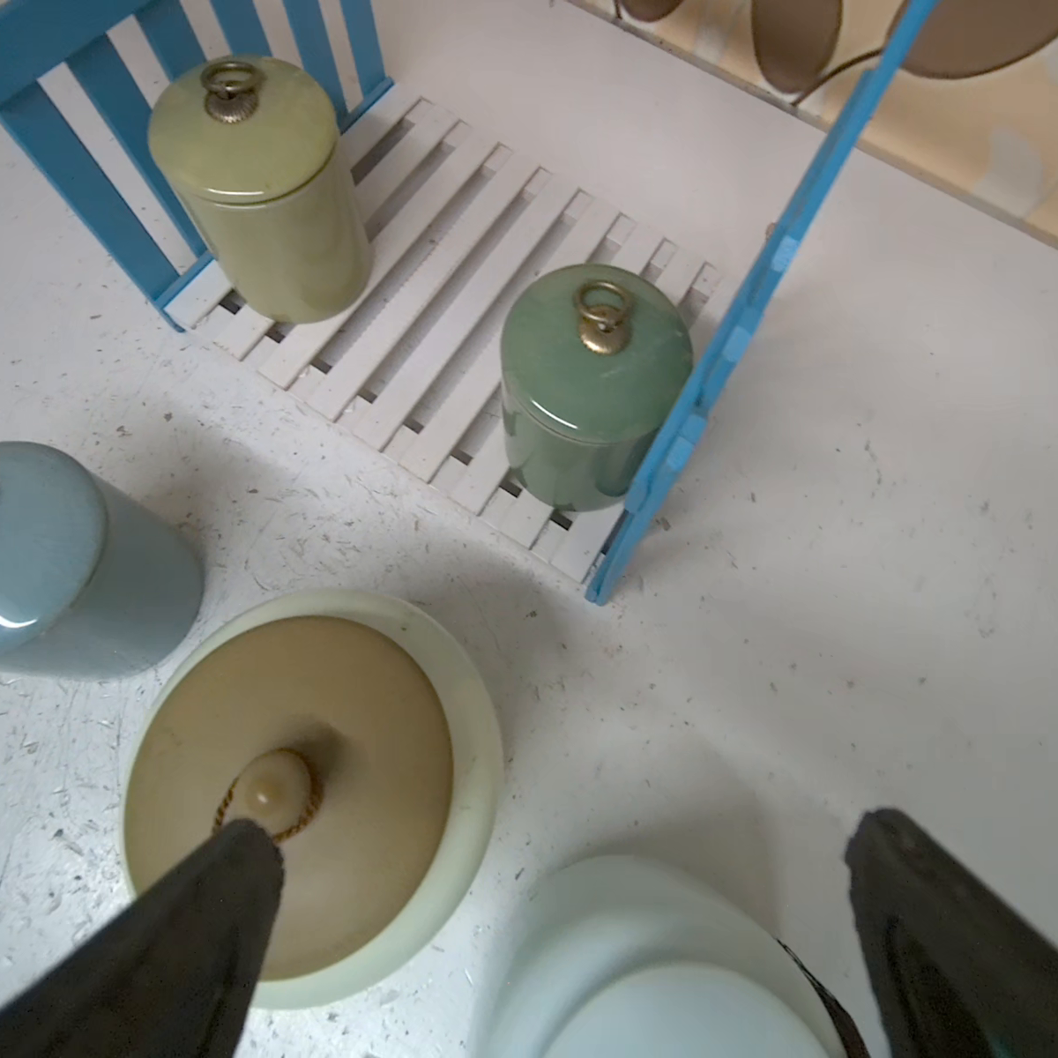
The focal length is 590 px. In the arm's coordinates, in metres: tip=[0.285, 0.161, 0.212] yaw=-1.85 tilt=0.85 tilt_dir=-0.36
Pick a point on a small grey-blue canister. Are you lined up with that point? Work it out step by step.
Small grey-blue canister: at (20, 570)
Going straight down, the gripper lands at: (515, 800)
Gap right in the picture ~ -0.182 m
Gap up in the picture ~ 0.072 m
Picture right, in the arm's axes = (cos(yaw), sin(yaw)) = (cos(-1.85), sin(-1.85)) = (-0.276, -0.961)
Picture up, in the arm's axes = (-sin(yaw), cos(yaw)) = (0.961, -0.276)
Move = gap right * picture right + gap up * picture up = -0.182 * (-0.276, -0.961) + 0.072 * (0.961, -0.276) = (0.119, 0.155) m
New position = tip + move = (0.285, 0.161) + (0.119, 0.155) = (0.404, 0.316) m
Distance to move = sqrt(0.119**2 + 0.155**2) = 0.195 m
Lined up (within 0.02 m)? 0.195 >= 0.02, so no
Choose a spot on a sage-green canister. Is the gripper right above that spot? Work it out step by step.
Sage-green canister: at (243, 137)
Going straight down, the gripper lands at: (515, 800)
Gap right in the picture ~ -0.129 m
Gap up in the picture ~ 0.246 m
Picture right, in the arm's axes = (cos(yaw), sin(yaw)) = (cos(-1.85), sin(-1.85)) = (-0.276, -0.961)
Picture up, in the arm's axes = (-sin(yaw), cos(yaw)) = (0.961, -0.276)
Move = gap right * picture right + gap up * picture up = -0.129 * (-0.276, -0.961) + 0.246 * (0.961, -0.276) = (0.272, 0.056) m
New position = tip + move = (0.285, 0.161) + (0.272, 0.056) = (0.557, 0.217) m
Distance to move = sqrt(0.272**2 + 0.056**2) = 0.278 m
Lined up (within 0.02 m)? 0.278 >= 0.02, so no
